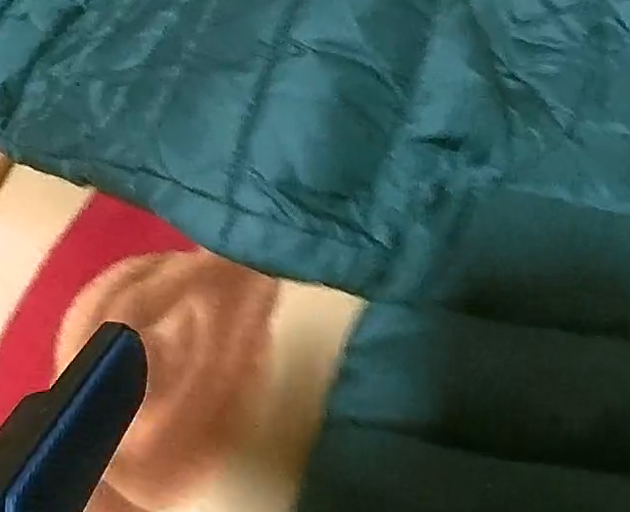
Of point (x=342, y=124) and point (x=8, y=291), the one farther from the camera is point (x=8, y=291).
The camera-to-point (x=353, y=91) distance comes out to 20.7 cm.
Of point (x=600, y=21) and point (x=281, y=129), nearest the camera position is point (x=281, y=129).
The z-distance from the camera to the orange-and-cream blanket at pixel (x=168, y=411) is 20.6 cm.
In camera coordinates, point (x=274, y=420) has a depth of 19.1 cm.
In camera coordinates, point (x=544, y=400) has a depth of 16.9 cm.
